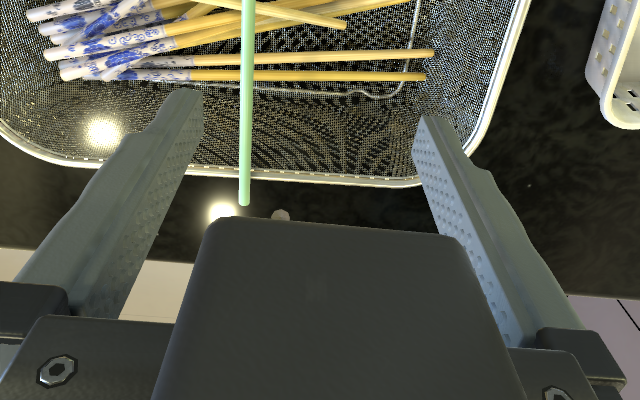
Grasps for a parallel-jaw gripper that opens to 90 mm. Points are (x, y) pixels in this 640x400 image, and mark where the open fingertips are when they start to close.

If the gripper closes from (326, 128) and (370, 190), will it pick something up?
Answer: Yes

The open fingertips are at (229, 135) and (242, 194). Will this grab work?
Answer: No

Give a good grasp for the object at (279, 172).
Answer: [[348, 142], [348, 172]]

